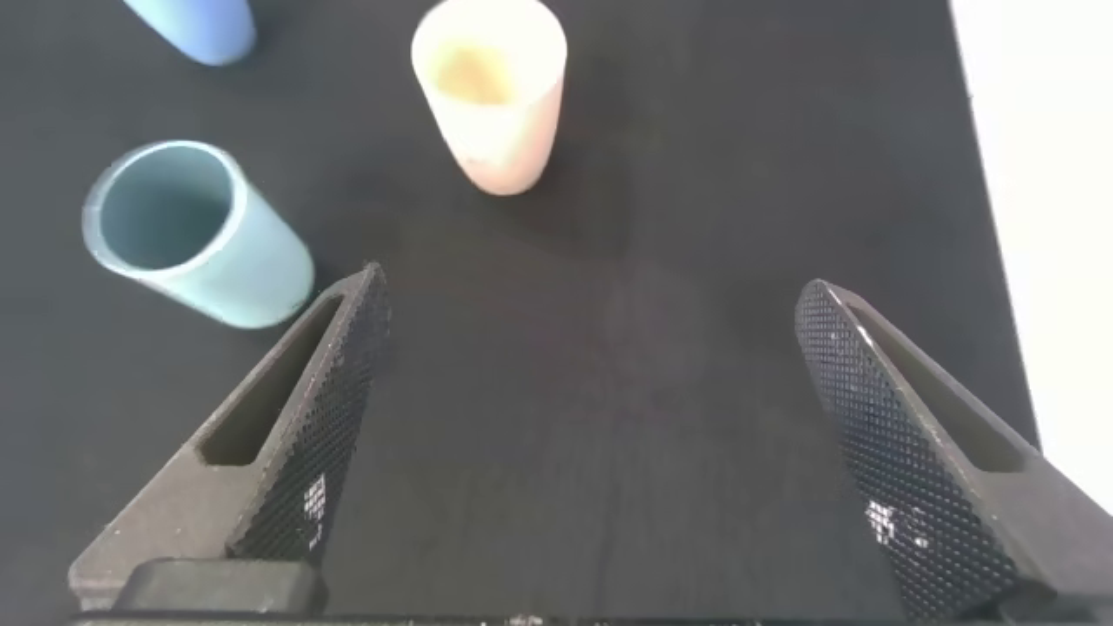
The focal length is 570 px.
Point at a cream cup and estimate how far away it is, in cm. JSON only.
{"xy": [493, 110], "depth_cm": 27.8}
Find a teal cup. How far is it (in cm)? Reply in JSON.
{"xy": [192, 233], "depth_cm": 32.2}
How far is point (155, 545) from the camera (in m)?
0.07
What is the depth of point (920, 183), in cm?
37.6
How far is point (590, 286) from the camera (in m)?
0.35
